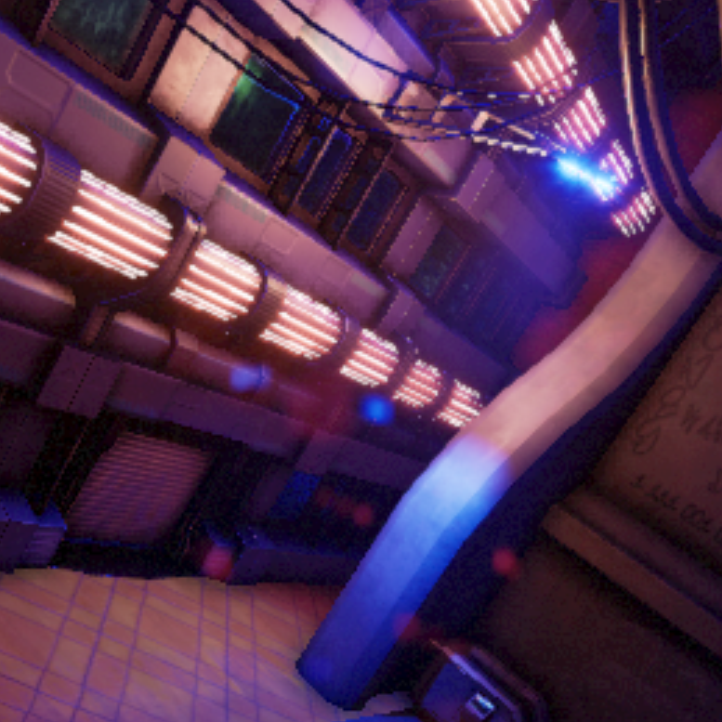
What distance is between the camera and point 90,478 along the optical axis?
1216 centimetres

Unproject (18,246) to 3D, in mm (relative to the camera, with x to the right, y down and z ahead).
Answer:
(-3493, -1053, 9691)

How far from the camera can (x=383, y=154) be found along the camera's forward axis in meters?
12.8

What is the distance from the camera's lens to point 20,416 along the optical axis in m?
10.7

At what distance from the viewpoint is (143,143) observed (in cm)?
983

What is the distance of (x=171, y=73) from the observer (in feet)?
33.6

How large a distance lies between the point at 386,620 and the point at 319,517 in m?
4.54

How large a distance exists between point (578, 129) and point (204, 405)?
7172 mm

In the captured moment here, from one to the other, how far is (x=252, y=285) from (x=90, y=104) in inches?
106

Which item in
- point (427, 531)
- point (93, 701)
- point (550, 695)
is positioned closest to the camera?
point (93, 701)

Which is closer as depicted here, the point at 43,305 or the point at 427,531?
the point at 43,305

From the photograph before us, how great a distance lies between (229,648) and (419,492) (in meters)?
3.50

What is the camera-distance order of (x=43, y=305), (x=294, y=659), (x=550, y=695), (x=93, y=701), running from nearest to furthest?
(x=93, y=701) < (x=43, y=305) < (x=294, y=659) < (x=550, y=695)

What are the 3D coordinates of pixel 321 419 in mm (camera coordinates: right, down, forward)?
(-626, 1039, 14565)

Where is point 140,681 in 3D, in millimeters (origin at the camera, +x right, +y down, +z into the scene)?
(-2622, 3802, 10063)

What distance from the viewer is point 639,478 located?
14.8 meters

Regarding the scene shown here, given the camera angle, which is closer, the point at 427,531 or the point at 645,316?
the point at 427,531

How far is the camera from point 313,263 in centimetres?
1251

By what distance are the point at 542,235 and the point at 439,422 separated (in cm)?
380

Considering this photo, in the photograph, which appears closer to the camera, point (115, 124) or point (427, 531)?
point (115, 124)

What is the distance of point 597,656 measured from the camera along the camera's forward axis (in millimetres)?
13860

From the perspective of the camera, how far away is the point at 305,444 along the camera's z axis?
1419cm

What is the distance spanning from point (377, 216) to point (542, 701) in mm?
7819
